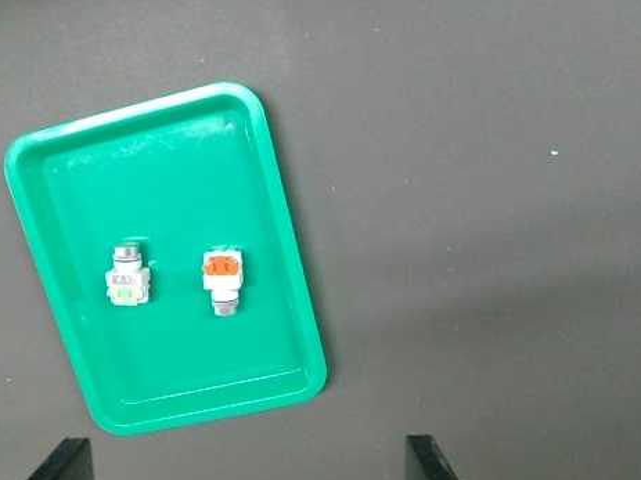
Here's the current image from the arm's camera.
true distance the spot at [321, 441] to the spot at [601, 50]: 48.6 cm.
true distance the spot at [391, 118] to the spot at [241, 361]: 29.9 cm.
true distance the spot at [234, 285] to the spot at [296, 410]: 16.7 cm.
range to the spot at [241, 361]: 57.9 cm.
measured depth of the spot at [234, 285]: 53.2 cm.
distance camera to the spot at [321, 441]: 59.8 cm.
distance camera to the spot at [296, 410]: 59.1 cm.
